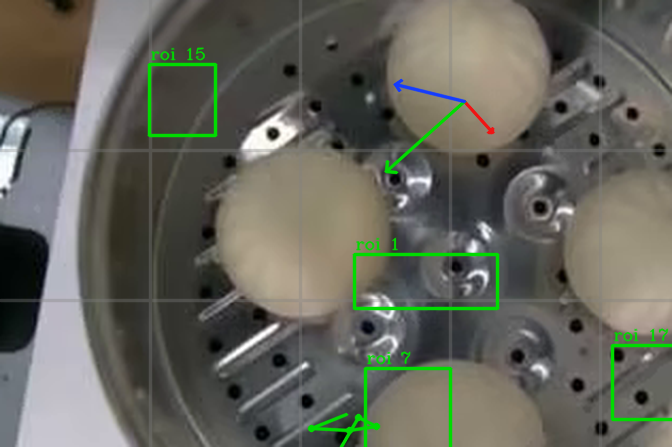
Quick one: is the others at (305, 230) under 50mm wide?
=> no
